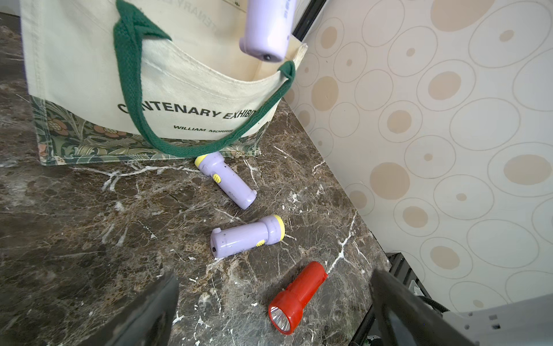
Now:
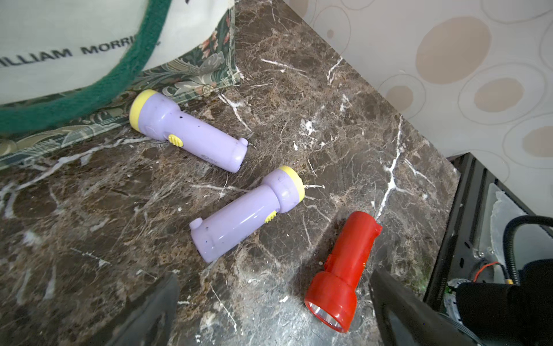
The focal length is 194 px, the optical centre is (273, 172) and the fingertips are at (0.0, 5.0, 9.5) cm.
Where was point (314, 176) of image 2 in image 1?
[291, 230]
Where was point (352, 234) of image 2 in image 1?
[308, 273]
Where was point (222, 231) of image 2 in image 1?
[232, 240]
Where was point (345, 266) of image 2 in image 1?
[300, 291]
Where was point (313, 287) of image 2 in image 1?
[276, 298]
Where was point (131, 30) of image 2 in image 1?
[233, 128]
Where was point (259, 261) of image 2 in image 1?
[244, 272]
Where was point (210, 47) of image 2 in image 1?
[252, 136]
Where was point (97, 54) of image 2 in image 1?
[213, 132]
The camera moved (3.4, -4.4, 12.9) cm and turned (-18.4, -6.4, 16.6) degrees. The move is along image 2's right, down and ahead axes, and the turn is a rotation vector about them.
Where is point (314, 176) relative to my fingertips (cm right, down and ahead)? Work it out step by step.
Same point in image 1: (291, 230)
Lens distortion: small, but non-square pixels can throw off triangulation
Estimated depth: about 27.5 cm
Right of the camera = (x - centre x) * depth / focal length = (314 - 273) * 27.5 / 194 = 5.8 cm
Down from the camera = (y - centre y) * depth / focal length = (176 - 172) * 27.5 / 194 = 0.6 cm
Offset = (right, down, depth) - fingertips = (5.8, 0.6, 27.5) - (0.0, 5.0, 9.5) = (5.8, -4.4, 18.0) cm
If I closed now, would that point be between the fingertips? no
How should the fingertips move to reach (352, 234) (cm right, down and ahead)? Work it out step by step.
Same point in image 1: (308, 273)
Lens distortion: small, but non-square pixels can throw off triangulation
Estimated depth: about 22.4 cm
Right of the camera: about 9.1 cm
Down from the camera: about 6.7 cm
Offset = (right, down, depth) - fingertips = (9.1, 6.7, 22.4) - (0.0, 5.0, 9.5) = (9.1, 1.7, 12.9) cm
If I closed now, would that point be between the fingertips? no
